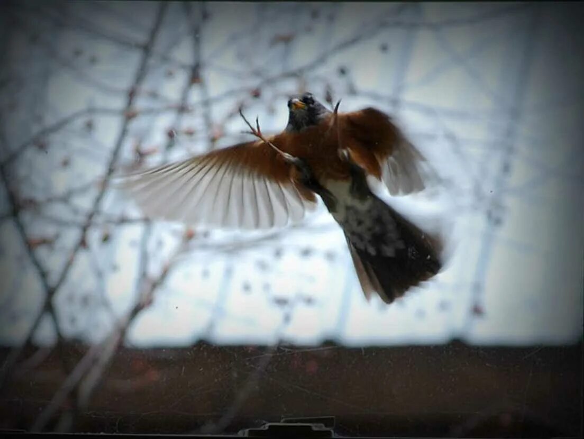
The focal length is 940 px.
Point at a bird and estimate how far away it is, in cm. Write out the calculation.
Location: (303, 179)
Opposite edges: (128, 176), (441, 239)
Span in the image = √((441 - 128)² + (239 - 176)²) = 319 px
Actual span ≈ 25.0 cm
Depth = focal length · actual span / span in the image = 940 · 25.0 / 319 = 73.7 cm
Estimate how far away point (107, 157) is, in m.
0.77
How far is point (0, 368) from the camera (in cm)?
72.7
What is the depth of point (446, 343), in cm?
70.8
